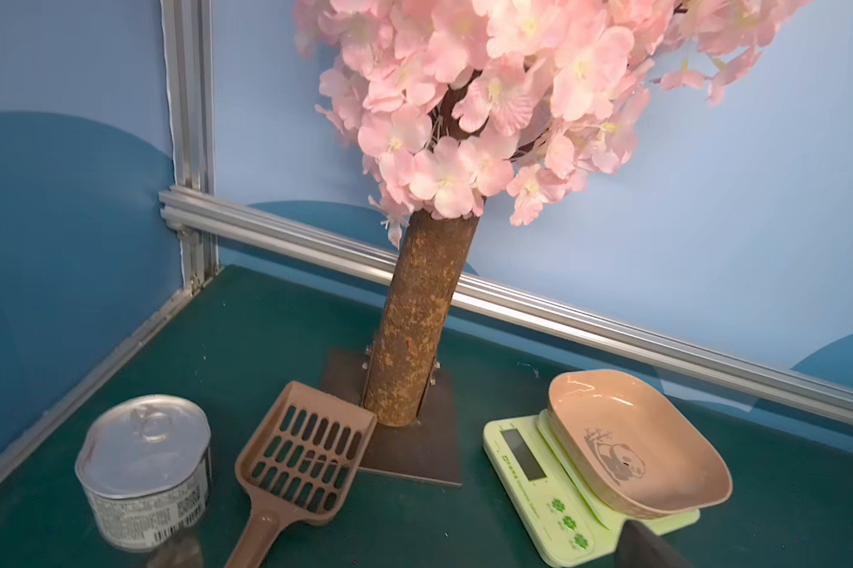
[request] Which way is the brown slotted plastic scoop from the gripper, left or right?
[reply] left
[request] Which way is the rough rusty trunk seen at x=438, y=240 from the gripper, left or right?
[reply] right
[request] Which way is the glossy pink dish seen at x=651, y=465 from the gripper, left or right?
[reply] right
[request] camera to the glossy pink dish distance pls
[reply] approximately 0.364 m
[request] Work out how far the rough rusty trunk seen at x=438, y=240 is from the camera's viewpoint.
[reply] approximately 0.290 m
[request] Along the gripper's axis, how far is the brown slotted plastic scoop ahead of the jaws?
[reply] approximately 0.178 m
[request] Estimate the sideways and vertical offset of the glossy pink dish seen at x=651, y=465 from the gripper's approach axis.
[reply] 0.213 m right, then 0.204 m down
